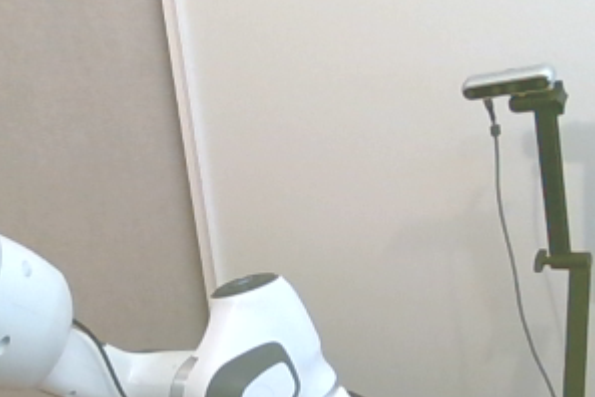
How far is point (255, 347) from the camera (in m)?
0.699
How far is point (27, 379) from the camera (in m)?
0.563
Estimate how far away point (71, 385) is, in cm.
69.1
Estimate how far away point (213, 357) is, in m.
0.690
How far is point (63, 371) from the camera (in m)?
0.680
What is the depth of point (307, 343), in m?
0.744
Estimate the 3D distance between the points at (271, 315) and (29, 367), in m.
0.245
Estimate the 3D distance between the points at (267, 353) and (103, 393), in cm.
15.6
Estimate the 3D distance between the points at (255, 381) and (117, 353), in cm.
14.3
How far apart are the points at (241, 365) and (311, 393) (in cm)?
10.3
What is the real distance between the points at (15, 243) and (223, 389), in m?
0.215
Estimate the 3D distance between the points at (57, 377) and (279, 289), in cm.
21.5
